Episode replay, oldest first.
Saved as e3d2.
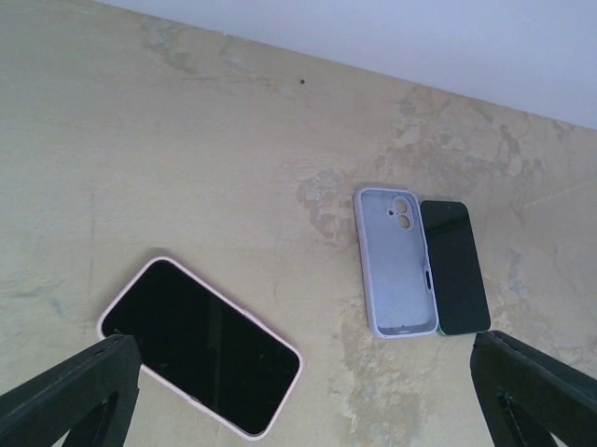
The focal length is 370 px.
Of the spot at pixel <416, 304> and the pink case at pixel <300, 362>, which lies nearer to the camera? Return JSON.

{"value": "pink case at pixel <300, 362>"}

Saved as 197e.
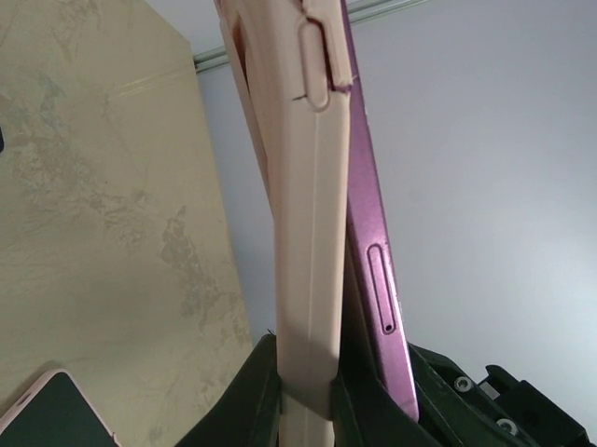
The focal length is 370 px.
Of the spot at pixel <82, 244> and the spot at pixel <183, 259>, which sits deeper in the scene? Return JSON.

{"value": "spot at pixel <183, 259>"}

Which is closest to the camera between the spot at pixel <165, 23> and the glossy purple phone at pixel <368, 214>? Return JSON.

{"value": "glossy purple phone at pixel <368, 214>"}

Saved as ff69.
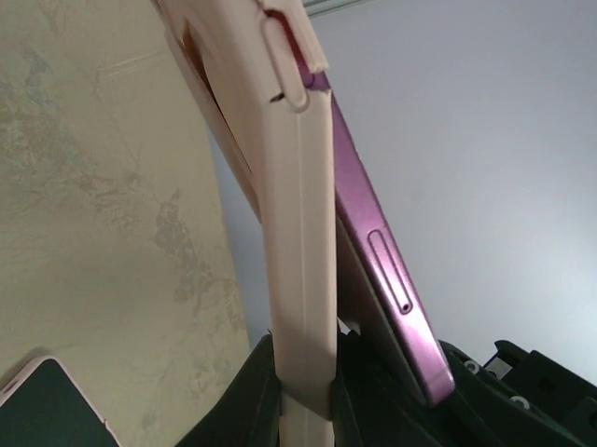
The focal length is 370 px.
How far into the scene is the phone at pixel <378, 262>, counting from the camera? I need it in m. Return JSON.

{"value_m": 0.070}

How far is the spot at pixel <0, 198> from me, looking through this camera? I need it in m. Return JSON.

{"value_m": 0.287}

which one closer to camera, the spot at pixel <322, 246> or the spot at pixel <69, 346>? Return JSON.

{"value": "spot at pixel <322, 246>"}

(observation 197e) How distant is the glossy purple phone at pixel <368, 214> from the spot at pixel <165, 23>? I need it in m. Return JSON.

{"value_m": 0.729}

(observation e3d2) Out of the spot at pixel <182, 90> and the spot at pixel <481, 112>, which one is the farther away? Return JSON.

{"value": "spot at pixel <481, 112>"}

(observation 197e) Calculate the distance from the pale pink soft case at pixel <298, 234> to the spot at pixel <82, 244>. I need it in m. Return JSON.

{"value_m": 0.373}

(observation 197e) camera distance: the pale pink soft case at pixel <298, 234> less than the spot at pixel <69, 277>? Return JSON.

{"value": true}

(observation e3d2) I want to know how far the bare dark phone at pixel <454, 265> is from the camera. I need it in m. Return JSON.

{"value_m": 0.394}

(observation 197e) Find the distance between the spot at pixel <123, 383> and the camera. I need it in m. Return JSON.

{"value_m": 0.376}

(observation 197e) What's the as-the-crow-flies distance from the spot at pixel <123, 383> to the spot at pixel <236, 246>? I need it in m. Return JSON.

{"value_m": 0.438}

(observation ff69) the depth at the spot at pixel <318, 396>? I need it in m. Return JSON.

{"value_m": 0.069}

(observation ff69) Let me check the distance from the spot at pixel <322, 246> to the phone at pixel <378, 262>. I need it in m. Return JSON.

{"value_m": 0.014}

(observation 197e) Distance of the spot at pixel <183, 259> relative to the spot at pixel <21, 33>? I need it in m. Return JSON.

{"value_m": 0.320}

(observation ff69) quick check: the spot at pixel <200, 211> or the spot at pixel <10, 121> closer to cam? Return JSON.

{"value": "spot at pixel <10, 121>"}

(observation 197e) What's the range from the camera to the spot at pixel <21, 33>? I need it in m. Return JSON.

{"value_m": 0.345}

